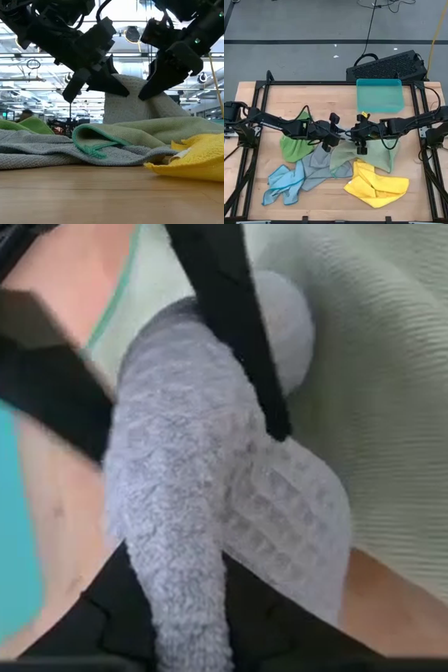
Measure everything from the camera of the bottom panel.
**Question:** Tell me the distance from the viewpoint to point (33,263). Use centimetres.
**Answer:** 42.3 cm

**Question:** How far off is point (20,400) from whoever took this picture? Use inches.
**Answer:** 4.4 in

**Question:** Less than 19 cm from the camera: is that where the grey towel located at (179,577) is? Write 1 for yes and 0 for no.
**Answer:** 1

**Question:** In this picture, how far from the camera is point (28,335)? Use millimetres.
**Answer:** 117 mm

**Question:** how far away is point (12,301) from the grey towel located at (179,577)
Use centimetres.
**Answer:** 9.2 cm

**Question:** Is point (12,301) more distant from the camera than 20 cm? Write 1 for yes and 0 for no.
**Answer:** 0

